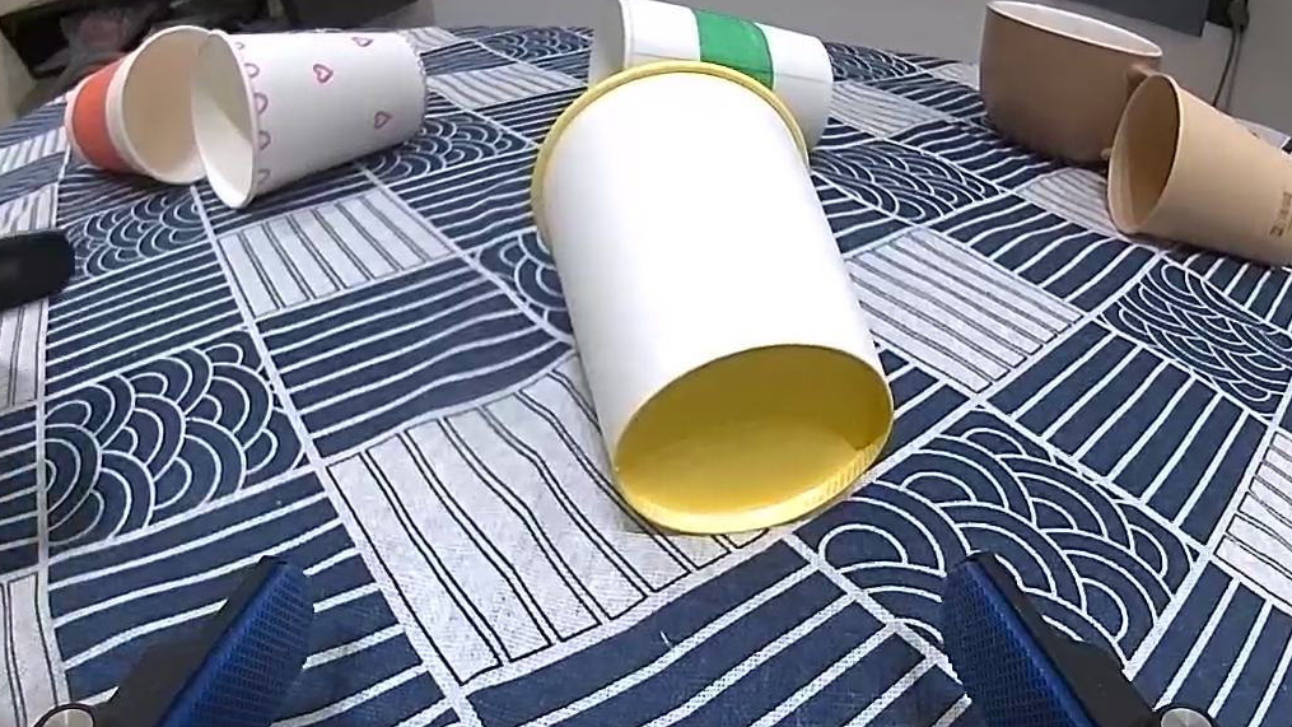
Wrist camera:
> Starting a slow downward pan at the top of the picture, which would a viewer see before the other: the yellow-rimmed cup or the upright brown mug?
the upright brown mug
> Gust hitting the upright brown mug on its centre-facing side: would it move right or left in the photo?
right
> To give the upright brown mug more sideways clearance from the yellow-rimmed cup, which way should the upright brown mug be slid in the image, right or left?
right
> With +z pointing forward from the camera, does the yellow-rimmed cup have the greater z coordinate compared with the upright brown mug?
no
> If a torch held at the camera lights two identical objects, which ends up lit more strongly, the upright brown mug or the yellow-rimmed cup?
the yellow-rimmed cup
